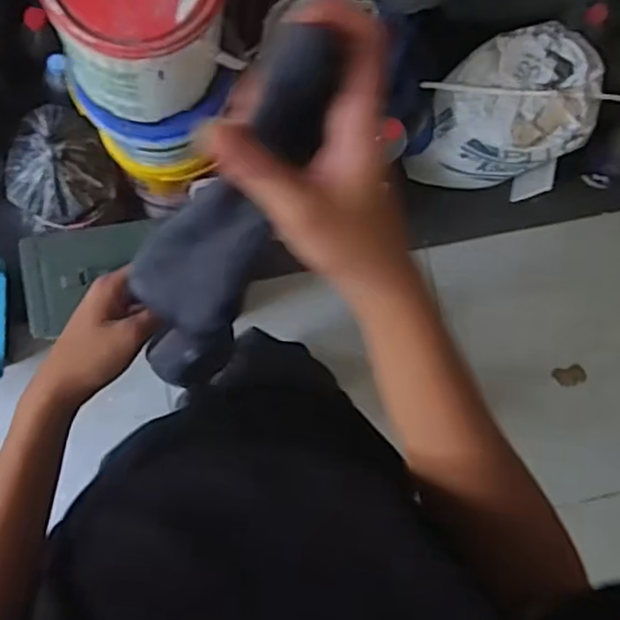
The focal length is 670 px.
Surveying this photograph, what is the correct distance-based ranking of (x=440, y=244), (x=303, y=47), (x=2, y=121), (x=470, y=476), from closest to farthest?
(x=303, y=47)
(x=470, y=476)
(x=2, y=121)
(x=440, y=244)

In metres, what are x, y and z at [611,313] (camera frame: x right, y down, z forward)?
(0.690, 0.005, 1.624)

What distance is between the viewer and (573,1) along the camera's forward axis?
1.235 metres

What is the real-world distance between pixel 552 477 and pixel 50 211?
4.126ft

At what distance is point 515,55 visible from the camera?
116.7cm

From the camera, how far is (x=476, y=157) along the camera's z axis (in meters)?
1.295

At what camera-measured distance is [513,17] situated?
4.088 feet

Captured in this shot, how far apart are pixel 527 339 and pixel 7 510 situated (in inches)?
53.84

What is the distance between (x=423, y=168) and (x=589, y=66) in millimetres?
351

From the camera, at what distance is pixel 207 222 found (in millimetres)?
361

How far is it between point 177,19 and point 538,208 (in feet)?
3.483

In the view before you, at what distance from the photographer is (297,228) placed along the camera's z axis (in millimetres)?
318

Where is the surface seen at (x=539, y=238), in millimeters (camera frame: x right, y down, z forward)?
(497, -159, 1527)

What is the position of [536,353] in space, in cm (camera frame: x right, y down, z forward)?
(51.4, 9.8, 159.7)

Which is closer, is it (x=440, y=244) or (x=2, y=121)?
(x=2, y=121)

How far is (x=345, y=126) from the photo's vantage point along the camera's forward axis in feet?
1.019

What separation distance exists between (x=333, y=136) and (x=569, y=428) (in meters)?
1.463

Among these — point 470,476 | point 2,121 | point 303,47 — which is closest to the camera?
point 303,47

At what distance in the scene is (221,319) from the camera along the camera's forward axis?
41.5cm

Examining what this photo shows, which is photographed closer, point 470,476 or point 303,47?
point 303,47

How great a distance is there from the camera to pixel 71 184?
43.06 inches

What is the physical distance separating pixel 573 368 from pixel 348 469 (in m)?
1.221
